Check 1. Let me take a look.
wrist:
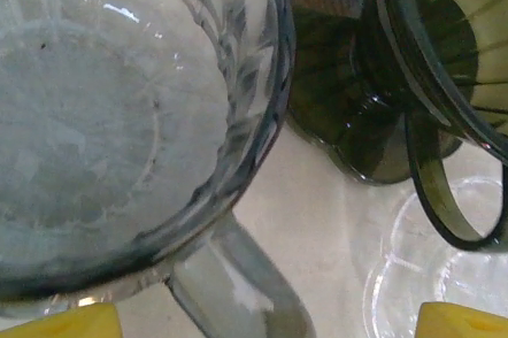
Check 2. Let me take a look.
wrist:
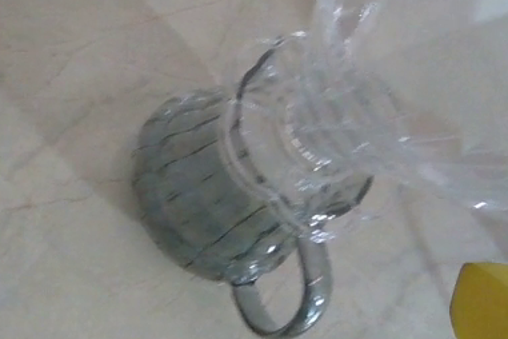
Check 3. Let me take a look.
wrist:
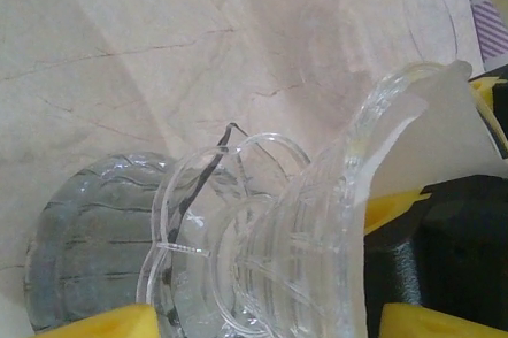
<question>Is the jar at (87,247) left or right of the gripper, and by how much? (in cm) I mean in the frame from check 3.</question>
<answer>left 7.1</answer>
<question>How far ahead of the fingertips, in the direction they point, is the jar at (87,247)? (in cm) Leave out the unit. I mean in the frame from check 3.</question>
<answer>7.7</answer>
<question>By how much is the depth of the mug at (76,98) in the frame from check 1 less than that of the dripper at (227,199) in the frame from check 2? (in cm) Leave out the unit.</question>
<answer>8.5</answer>
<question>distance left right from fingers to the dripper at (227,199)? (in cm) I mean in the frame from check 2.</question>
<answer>right 1.8</answer>
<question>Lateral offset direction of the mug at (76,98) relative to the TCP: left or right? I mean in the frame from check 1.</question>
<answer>left</answer>
